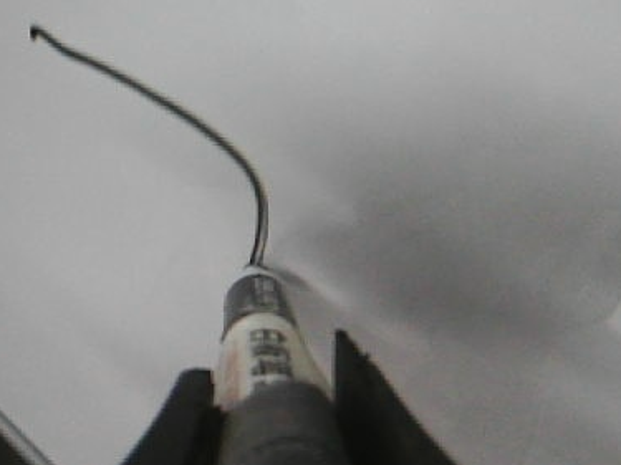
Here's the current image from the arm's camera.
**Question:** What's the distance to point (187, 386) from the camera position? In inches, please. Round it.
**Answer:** 4 in.

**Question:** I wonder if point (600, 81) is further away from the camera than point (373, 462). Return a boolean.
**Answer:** True

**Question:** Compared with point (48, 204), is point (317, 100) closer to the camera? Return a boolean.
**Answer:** True

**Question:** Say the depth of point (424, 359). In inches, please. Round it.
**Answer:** 8 in.

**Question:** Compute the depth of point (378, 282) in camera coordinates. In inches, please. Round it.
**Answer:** 7 in.

